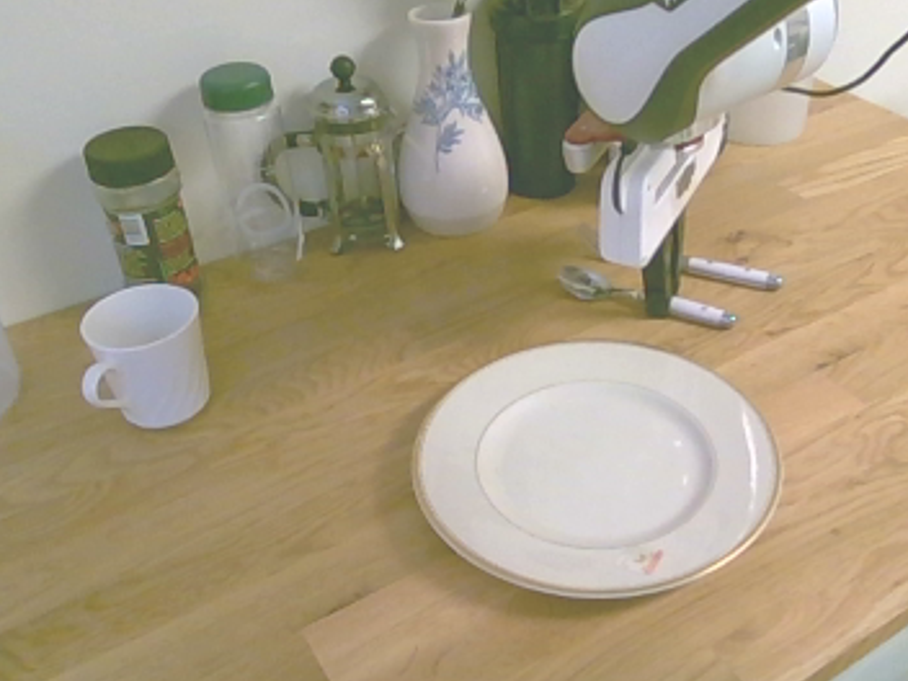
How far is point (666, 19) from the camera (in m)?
0.562
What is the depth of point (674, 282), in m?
0.874
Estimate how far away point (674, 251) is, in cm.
85.6
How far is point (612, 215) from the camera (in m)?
0.736
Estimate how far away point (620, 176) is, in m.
0.713
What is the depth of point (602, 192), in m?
0.733
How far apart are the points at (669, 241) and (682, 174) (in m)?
0.059
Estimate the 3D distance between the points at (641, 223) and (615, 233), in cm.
2.2
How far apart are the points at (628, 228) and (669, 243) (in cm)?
10.3
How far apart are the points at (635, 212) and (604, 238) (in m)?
0.034
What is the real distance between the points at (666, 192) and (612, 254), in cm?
6.7
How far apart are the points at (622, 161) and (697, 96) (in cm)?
12.3
